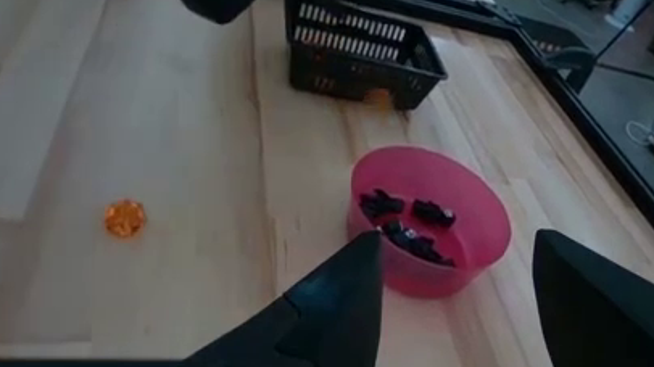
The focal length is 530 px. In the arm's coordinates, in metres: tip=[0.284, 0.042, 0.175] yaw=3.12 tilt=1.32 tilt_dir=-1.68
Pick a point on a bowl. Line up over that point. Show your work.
Bowl: pixel (432, 214)
Going straight down, the gripper lands: below the image
Error right in the image ≈ 0.074 m
Error up in the image ≈ 0.231 m
Image right, in the arm's axes = (cos(yaw), sin(yaw)) = (cos(3.12), sin(3.12)) = (-1.000, 0.022)
Image up, in the arm's axes = (-sin(yaw), cos(yaw)) = (-0.022, -1.000)
Move = error right × image right + error up × image up = 0.074 × (-1.000, 0.022) + 0.231 × (-0.022, -1.000) = (-0.079, -0.229) m
New position = tip + move = (0.284, 0.042) + (-0.079, -0.229) = (0.205, -0.187) m
Distance to move = √((-0.079)² + (-0.229)²) = 0.242 m
Lined up before moving (within 0.02 m)? 0.242 ≥ 0.02, so no
